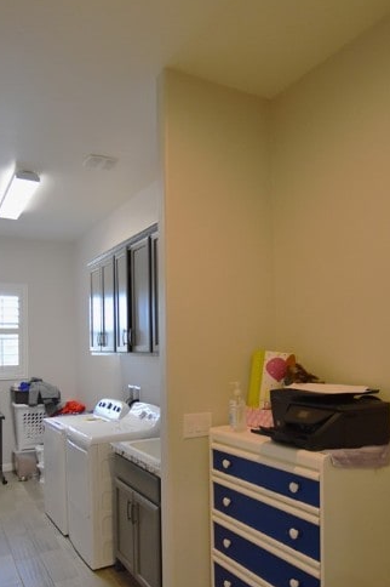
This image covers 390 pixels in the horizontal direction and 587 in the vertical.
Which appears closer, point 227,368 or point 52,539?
point 227,368

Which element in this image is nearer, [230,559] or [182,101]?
[230,559]

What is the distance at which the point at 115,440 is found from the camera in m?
2.89

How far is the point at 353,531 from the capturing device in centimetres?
160

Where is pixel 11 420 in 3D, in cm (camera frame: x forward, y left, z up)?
(524, 226, -157)

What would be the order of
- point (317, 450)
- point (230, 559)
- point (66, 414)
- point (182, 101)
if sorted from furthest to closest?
point (66, 414), point (182, 101), point (230, 559), point (317, 450)

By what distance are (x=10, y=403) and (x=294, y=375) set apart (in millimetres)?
4240

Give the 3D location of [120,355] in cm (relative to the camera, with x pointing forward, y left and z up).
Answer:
(442, 76, -64)

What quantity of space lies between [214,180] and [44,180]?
6.30ft

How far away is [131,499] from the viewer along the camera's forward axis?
99.3 inches

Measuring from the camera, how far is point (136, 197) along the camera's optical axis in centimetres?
414

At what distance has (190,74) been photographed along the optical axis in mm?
2389

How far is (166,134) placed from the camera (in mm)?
2270

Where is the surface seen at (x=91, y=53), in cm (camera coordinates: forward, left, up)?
(220, 49, 112)

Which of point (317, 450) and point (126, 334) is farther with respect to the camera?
point (126, 334)

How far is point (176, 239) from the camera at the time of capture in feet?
7.28

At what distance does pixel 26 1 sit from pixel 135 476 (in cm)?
235

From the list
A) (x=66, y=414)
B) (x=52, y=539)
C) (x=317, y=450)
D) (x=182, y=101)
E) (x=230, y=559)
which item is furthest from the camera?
(x=66, y=414)

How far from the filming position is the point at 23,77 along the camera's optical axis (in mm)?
2353

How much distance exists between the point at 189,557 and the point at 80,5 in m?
2.51

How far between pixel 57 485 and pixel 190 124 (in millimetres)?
2853

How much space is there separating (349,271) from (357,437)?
0.78 meters

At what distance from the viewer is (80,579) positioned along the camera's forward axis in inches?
104
